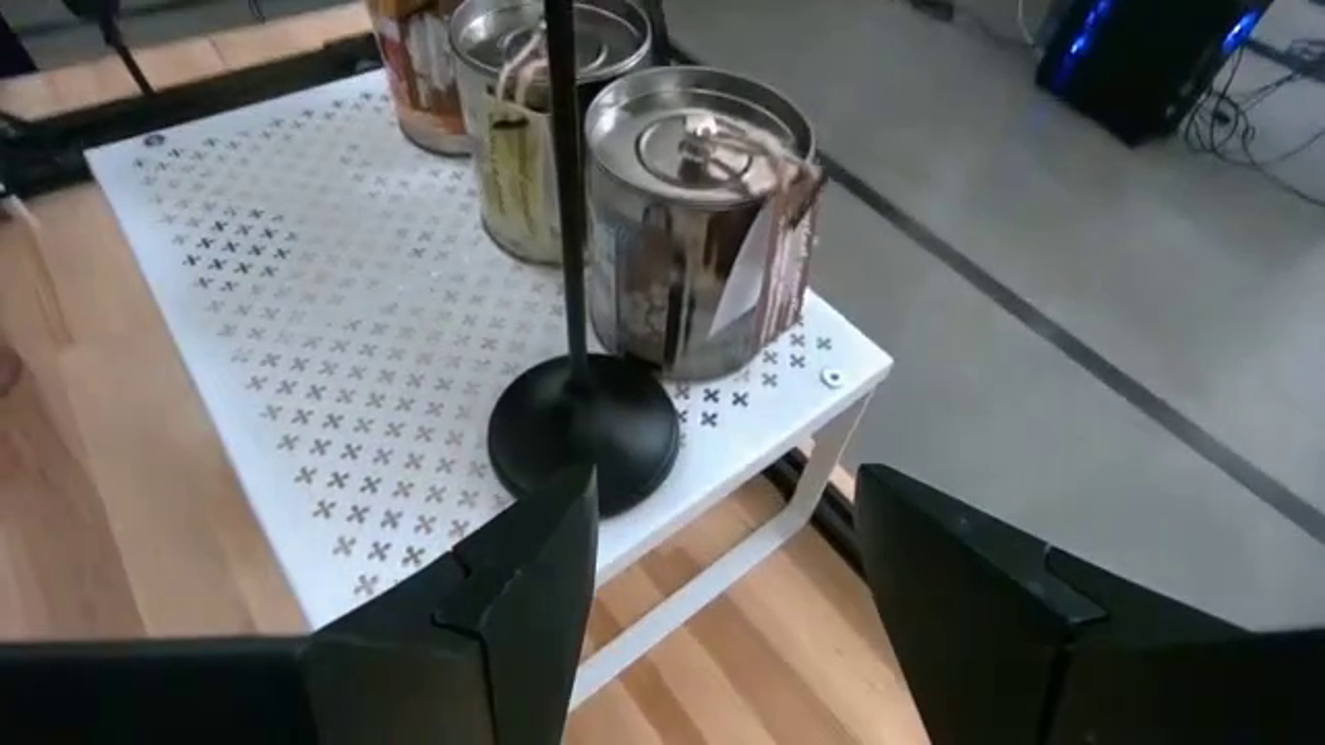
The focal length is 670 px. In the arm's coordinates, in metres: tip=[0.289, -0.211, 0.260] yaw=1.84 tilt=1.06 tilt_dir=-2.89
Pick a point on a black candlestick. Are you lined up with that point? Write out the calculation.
Black candlestick: at (586, 412)
Going straight down, the gripper lands at: (692, 691)
Error right in the picture ≈ -0.037 m
Error up in the picture ≈ 0.083 m
Picture right, in the arm's axes = (cos(yaw), sin(yaw)) = (cos(1.84), sin(1.84)) = (-0.266, 0.964)
Picture up, in the arm's axes = (-sin(yaw), cos(yaw)) = (-0.964, -0.266)
Move = error right × picture right + error up × picture up = -0.037 × (-0.266, 0.964) + 0.083 × (-0.964, -0.266) = (-0.070, -0.058) m
Goal = tip + move = (0.289, -0.211) + (-0.070, -0.058) = (0.219, -0.269) m
Distance to move = √((-0.070)² + (-0.058)²) = 0.091 m
Lined up (within 0.02 m)? 0.091 ≥ 0.02, so no
